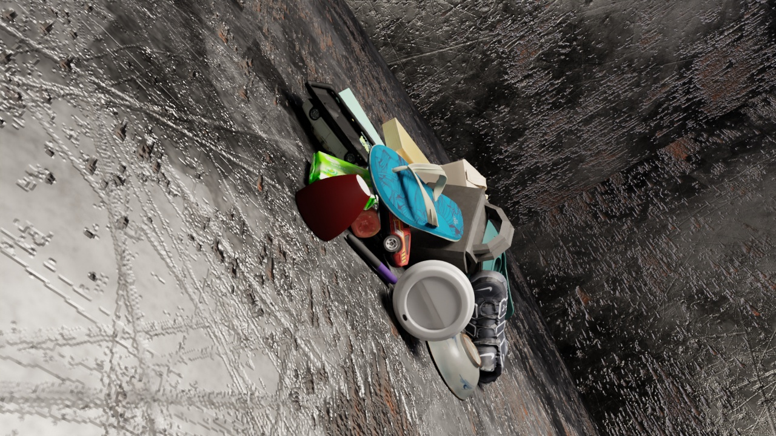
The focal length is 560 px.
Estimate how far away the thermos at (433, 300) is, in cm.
98.0
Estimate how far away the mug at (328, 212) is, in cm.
82.1
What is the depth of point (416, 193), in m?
0.944
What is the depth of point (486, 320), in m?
1.073
